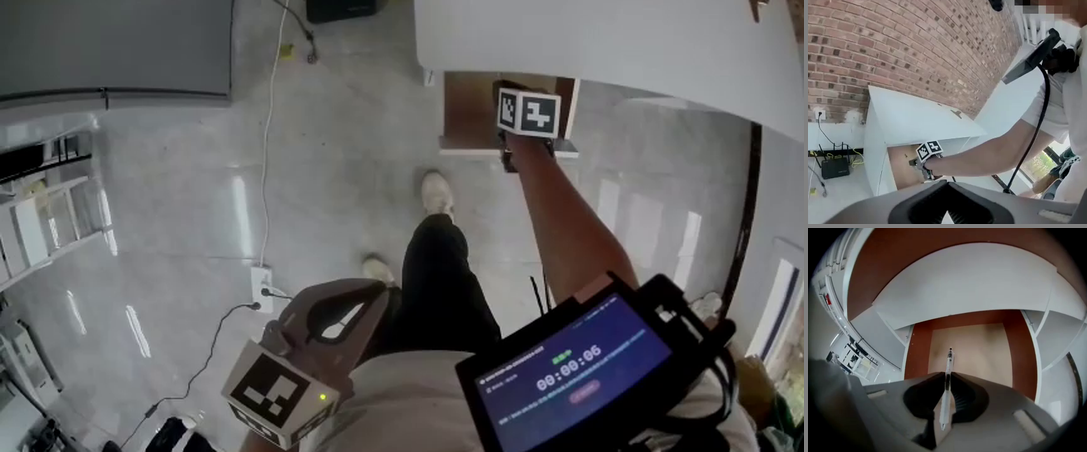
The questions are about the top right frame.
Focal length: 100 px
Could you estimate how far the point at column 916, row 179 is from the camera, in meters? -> It's about 0.53 m away.
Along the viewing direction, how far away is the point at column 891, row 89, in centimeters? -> Roughly 87 cm from the viewpoint.
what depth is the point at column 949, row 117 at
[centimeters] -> It's about 98 cm away.
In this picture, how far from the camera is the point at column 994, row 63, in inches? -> Looks like 63 in.
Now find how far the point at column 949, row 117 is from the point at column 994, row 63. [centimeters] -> I get 131 cm.
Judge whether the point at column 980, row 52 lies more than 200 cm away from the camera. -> No.
